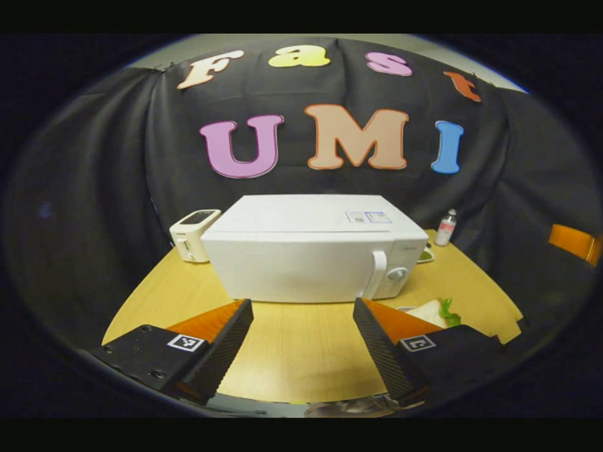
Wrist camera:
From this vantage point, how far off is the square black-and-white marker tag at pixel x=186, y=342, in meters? 0.068 m
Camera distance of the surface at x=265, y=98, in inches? 21.4 in
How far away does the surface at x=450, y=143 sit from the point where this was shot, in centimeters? 51.1 cm
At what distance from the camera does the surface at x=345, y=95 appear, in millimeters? 533 mm
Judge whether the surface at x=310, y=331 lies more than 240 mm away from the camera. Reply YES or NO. YES
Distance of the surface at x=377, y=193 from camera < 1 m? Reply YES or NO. YES
